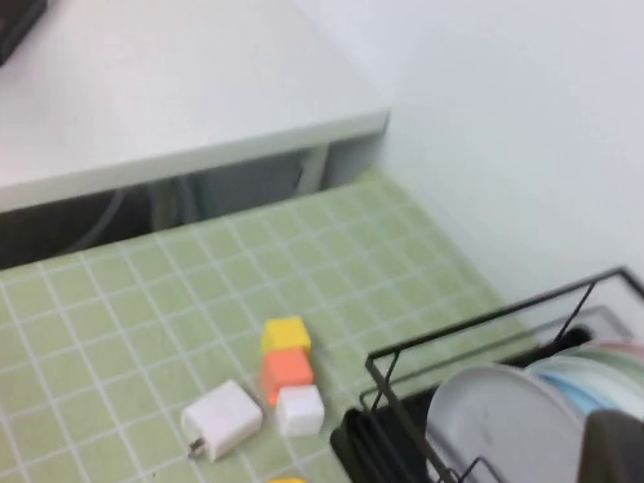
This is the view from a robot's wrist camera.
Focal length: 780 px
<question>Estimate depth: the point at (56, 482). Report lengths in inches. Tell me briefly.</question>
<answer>Along the camera's viewing axis, the point at (56, 482) is 24.2 inches out.</answer>
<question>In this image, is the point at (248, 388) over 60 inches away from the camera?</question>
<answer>No</answer>
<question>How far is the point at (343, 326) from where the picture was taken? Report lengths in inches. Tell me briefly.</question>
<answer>The point at (343, 326) appears at a camera distance of 30.1 inches.</answer>
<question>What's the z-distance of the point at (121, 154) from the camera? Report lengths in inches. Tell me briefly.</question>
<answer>Relative to the camera, the point at (121, 154) sits at a depth of 34.1 inches.</answer>
